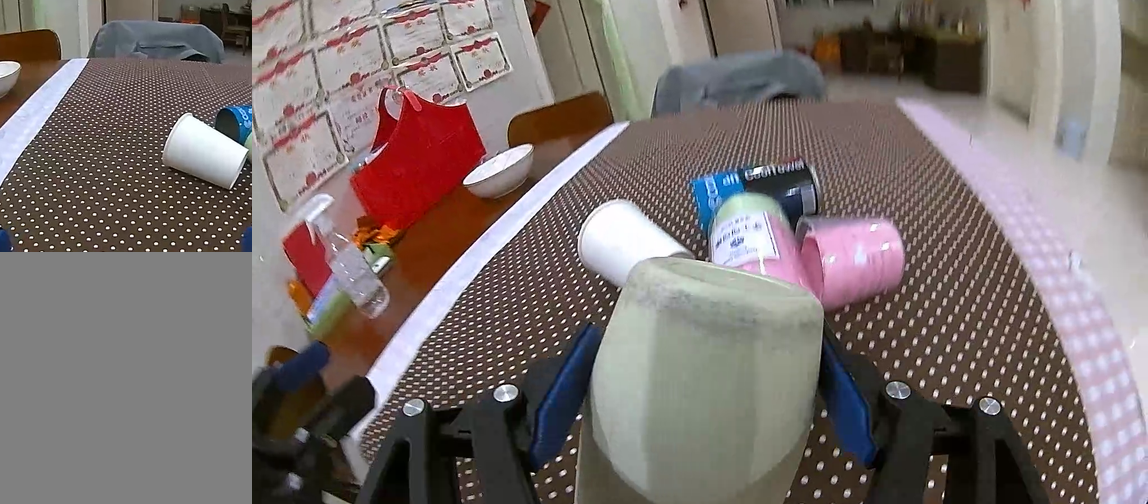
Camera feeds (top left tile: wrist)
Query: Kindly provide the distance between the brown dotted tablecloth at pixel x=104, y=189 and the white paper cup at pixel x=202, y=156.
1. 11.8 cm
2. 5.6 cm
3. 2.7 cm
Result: 1
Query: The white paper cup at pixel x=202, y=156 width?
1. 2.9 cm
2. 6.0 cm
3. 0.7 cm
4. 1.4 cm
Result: 2
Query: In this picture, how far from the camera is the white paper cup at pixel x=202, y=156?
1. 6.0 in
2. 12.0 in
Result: 2
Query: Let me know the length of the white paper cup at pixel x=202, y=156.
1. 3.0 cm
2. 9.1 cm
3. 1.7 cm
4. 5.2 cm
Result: 2
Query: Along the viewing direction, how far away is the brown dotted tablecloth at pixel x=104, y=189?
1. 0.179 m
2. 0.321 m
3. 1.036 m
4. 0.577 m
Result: 2
